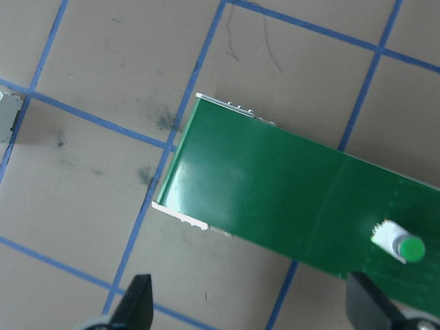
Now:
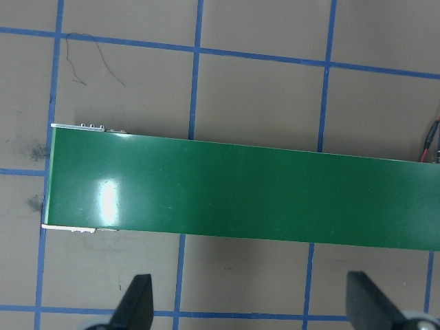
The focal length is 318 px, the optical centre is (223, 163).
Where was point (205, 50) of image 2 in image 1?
[390, 53]
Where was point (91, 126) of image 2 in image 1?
[239, 107]
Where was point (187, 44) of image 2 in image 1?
[369, 40]
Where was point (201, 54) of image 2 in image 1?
[382, 56]
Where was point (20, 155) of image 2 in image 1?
[146, 118]
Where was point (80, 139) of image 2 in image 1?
[223, 120]
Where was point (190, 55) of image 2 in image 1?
[370, 54]
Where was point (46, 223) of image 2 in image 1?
[158, 201]
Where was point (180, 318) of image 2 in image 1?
out of view
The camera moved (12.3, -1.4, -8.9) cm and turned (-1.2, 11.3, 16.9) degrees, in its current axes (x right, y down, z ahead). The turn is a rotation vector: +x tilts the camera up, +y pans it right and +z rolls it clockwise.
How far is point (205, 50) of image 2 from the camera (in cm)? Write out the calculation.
In image 1: (390, 53)
Lens distortion: small
Without the rotation = (390, 53) rotated by (1.2, -11.3, -16.9) degrees = (282, 21)
Disparity in x = 282 - 205 = 77 px
Pixels from centre = 282 - 223 = 59 px
Depth = (focal length * move right - pixels from centre * move ahead) / disparity = (318 * 12.3 - 59 * (-8.9)) / 77 = (3911.4 - (-525.1)) / 77 = 4436.5 / 77 = 57.6 cm
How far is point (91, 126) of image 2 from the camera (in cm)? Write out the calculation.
In image 1: (239, 107)
Lens distortion: small
Without the rotation = (239, 107) rotated by (1.2, -11.3, -16.9) degrees = (158, 106)
Disparity in x = 158 - 91 = 67 px
Pixels from centre = 158 - 223 = -65 px
Depth = (focal length * move right - pixels from centre * move ahead) / disparity = (318 * 12.3 - (-65) * (-8.9)) / 67 = (3911.4 - 578.5) / 67 = 3332.9 / 67 = 49.7 cm
